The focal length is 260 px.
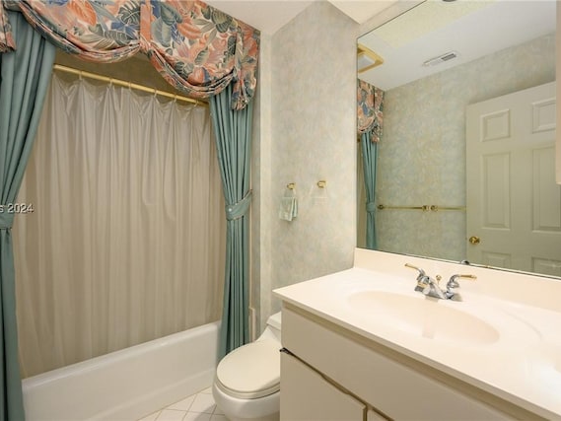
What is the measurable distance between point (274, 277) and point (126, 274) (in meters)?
0.94

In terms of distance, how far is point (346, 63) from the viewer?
139 centimetres

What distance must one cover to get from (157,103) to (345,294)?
1.54 m

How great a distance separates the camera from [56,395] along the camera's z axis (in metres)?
1.24

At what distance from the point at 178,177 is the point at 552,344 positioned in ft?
5.83

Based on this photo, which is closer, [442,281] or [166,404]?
[442,281]

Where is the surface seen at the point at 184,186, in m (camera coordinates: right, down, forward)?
(-0.64, -0.16, 1.75)

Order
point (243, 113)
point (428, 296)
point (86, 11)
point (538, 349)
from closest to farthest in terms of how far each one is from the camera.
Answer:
point (538, 349)
point (428, 296)
point (86, 11)
point (243, 113)

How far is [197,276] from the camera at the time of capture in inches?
71.2

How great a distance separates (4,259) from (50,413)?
30.3 inches

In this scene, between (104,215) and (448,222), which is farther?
(104,215)

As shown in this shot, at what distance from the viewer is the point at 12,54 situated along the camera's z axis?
108 centimetres

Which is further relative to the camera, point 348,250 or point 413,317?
point 348,250

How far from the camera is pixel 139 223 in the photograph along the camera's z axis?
5.19 feet

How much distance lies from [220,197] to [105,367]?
117 centimetres

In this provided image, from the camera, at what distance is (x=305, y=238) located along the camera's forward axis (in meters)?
1.62

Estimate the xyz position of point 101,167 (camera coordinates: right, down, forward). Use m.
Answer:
(-1.01, -0.24, 1.45)

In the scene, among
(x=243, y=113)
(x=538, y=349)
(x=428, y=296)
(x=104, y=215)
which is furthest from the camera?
(x=243, y=113)

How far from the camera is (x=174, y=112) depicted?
5.53 ft

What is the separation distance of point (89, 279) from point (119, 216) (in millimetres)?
376

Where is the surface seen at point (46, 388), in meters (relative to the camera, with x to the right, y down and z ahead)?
(-1.11, 0.84, 1.21)

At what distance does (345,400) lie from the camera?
75 centimetres

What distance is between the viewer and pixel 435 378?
23.1 inches
